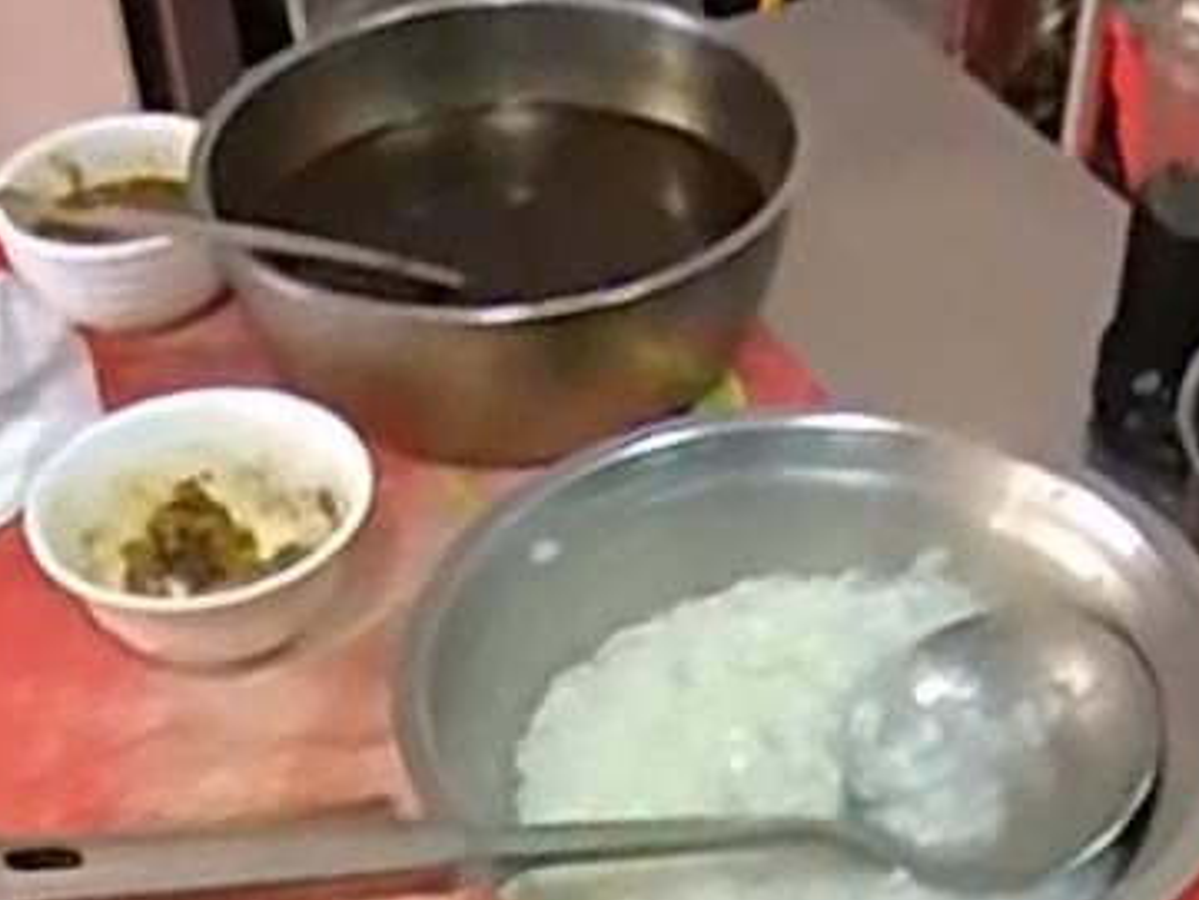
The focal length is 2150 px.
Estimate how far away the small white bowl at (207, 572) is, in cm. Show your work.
Edge pixels: (22, 513), (371, 513)
True size ≈ 11.6 cm
Size in pixels = 371 - 22 = 349 px
Distance = focal length × true size / size in pixels = 2150 × 11.6 / 349 = 71.5 cm
